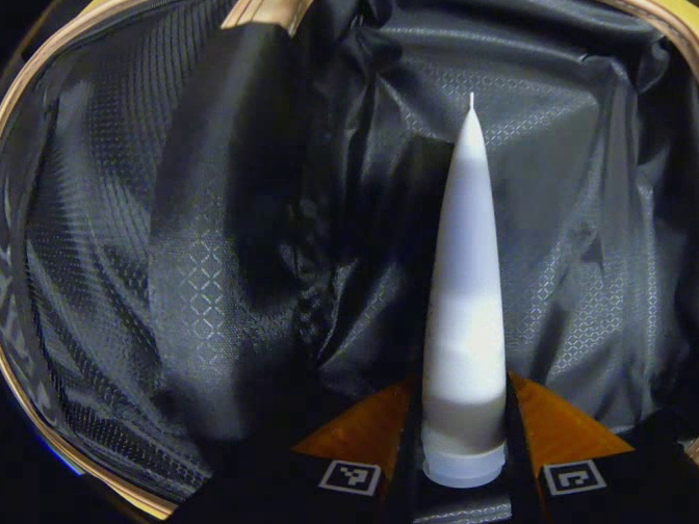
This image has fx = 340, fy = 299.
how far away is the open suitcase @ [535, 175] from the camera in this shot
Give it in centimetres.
Around 12.9 cm.

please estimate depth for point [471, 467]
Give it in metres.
Around 0.096 m.

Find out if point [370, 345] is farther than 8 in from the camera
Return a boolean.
False

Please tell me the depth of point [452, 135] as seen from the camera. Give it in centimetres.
Around 12.9 cm.

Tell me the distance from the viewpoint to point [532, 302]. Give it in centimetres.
Around 13.4 cm.

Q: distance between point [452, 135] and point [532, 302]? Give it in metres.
Around 0.095 m.

